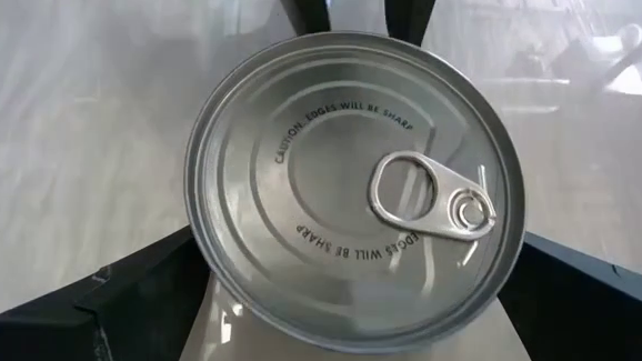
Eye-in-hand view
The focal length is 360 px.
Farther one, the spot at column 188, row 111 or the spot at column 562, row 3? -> the spot at column 562, row 3
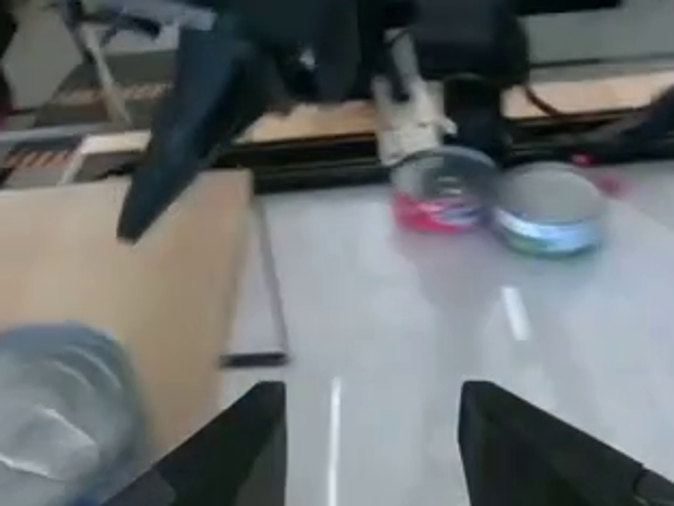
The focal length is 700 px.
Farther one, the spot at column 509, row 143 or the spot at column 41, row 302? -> the spot at column 509, row 143
